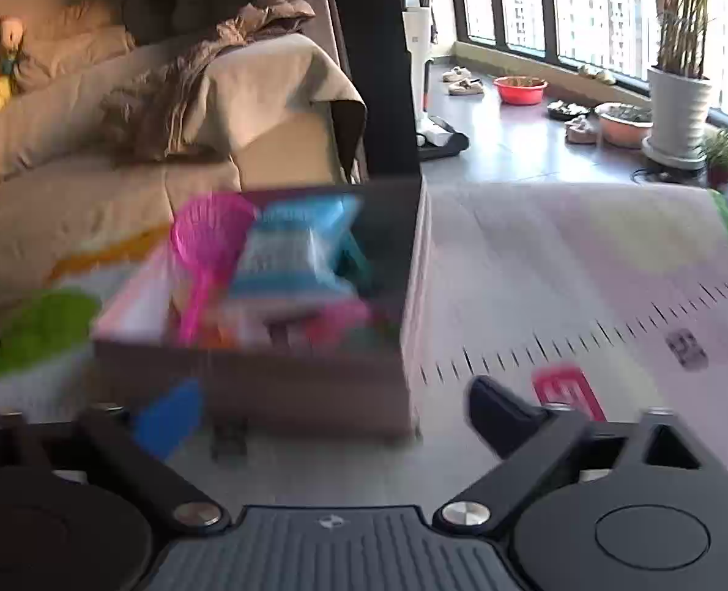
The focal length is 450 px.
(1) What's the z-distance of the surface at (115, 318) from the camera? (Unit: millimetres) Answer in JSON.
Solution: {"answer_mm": 265}
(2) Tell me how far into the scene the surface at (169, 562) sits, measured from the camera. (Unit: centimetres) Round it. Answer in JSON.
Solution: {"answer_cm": 5}
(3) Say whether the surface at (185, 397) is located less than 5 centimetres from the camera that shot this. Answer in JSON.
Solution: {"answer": false}
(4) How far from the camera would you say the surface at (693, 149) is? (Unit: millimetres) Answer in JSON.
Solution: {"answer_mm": 1459}
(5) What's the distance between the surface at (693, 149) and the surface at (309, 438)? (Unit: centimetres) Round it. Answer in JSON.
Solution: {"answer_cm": 198}
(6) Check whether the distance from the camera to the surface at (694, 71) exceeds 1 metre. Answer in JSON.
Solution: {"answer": true}
